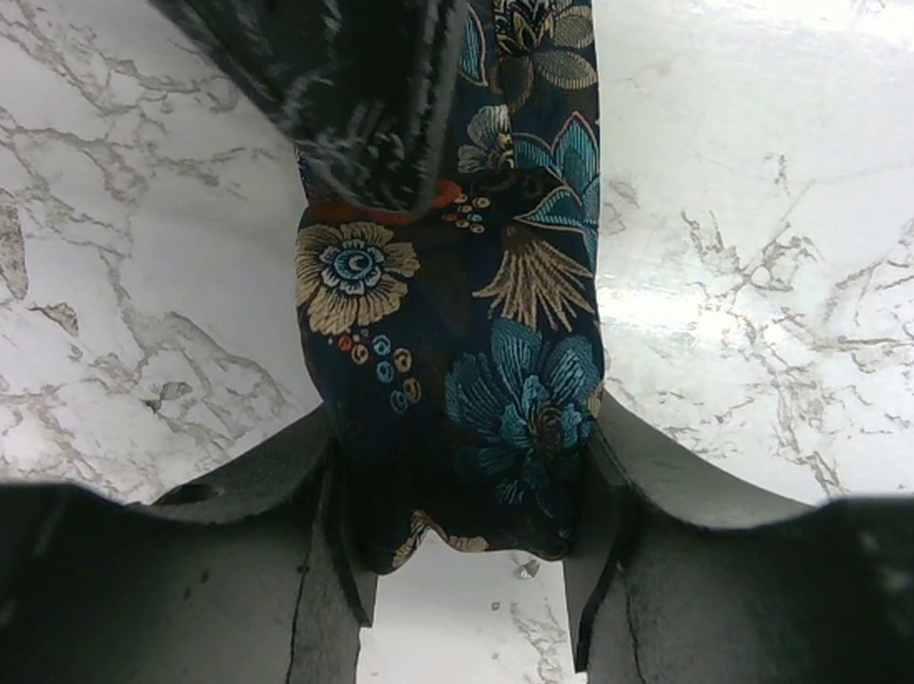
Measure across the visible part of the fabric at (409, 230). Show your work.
Real size ≈ 4.9 cm
Endpoints: (299, 232), (596, 227)
Apparent size = √((596 - 299)² + (232 - 227)²) = 297 px
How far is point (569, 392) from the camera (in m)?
0.093
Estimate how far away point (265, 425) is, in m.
0.158
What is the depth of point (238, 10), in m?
0.076
